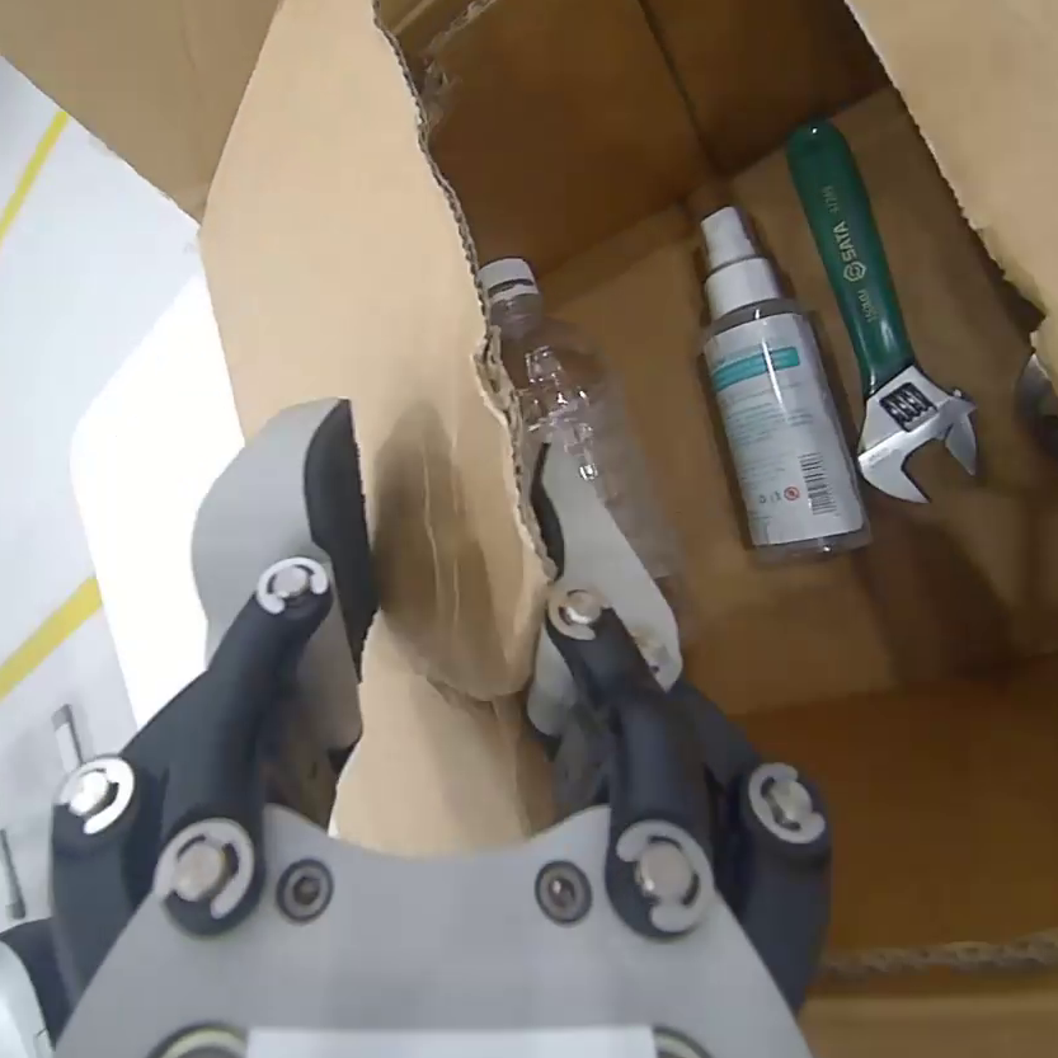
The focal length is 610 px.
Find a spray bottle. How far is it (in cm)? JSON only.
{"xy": [774, 409], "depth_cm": 21.9}
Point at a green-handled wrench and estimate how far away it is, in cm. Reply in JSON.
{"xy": [868, 305], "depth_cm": 21.8}
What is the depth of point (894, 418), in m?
0.211
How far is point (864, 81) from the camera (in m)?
0.216
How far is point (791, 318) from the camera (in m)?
0.223
